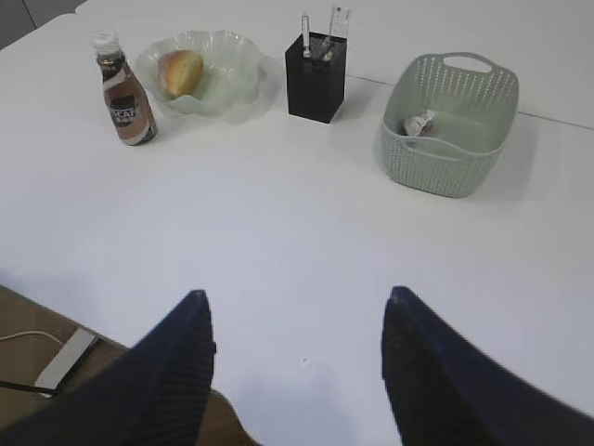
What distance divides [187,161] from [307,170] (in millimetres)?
180

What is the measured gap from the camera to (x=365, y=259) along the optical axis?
540 mm

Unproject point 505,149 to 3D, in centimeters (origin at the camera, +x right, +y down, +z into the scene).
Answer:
(29.7, -8.1, 65.9)

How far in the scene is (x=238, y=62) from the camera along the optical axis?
81.4 cm

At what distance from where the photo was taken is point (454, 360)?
84mm

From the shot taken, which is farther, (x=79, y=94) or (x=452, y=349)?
(x=79, y=94)

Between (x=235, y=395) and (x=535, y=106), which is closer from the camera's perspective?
(x=235, y=395)

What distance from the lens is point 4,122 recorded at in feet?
2.48

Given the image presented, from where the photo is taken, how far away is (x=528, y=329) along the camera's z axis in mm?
473

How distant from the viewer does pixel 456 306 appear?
494mm

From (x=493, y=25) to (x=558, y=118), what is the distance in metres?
0.30

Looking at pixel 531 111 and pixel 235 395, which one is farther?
pixel 531 111

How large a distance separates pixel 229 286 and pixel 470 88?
45.4 cm

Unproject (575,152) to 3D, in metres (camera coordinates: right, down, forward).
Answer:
(0.391, -0.074, 0.648)

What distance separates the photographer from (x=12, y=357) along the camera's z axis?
1.33 metres

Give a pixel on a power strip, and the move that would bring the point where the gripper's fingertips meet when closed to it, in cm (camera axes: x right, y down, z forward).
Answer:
(65, 357), offset (-64.0, 39.2, 114.1)

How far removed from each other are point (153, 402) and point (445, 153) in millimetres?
542

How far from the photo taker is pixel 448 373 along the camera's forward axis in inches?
3.13
